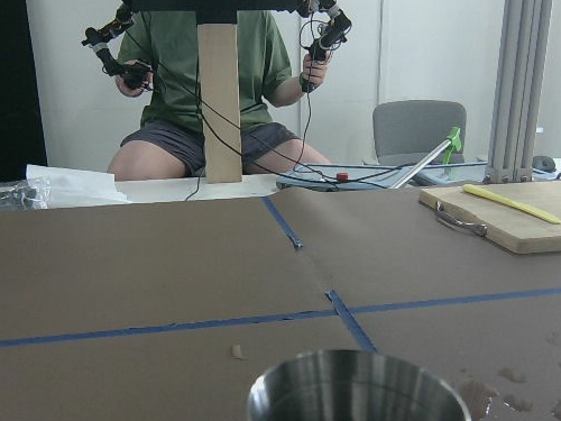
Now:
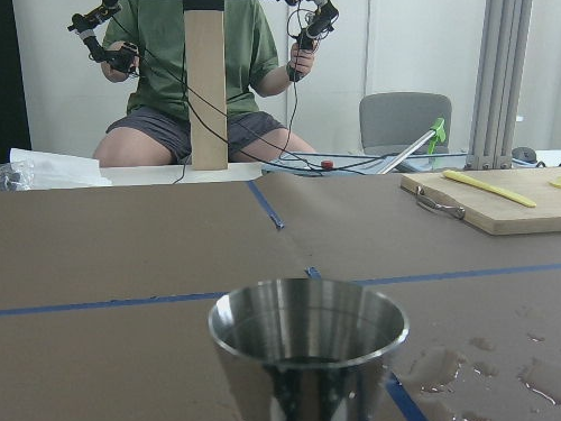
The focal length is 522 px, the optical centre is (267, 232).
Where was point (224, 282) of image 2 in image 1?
[243, 307]
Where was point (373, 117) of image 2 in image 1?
[386, 125]
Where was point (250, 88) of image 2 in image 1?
[263, 99]
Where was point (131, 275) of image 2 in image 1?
[149, 300]
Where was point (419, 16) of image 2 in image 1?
[431, 23]
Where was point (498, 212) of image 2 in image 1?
[522, 230]
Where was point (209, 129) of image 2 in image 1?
[223, 142]
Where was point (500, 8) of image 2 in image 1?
[519, 19]
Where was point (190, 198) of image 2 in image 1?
[206, 215]
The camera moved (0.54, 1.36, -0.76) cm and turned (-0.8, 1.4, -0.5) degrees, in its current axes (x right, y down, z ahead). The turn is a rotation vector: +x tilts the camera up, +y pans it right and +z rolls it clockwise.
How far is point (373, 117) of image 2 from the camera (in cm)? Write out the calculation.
Match in image 1: (386, 125)
Lens distortion: small
Without the rotation = (386, 125) rotated by (0.8, -1.4, 0.5) degrees = (374, 119)
Shift in y = 119 − 117 = 2 px, too small to triangulate
Estimated depth ≈ 242.9 cm
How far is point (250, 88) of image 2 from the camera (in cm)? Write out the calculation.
Match in image 1: (263, 99)
Lens distortion: small
Without the rotation = (263, 99) rotated by (0.8, -1.4, 0.5) degrees = (251, 91)
Shift in y = 91 − 88 = 3 px, too small to triangulate
Estimated depth ≈ 184.4 cm
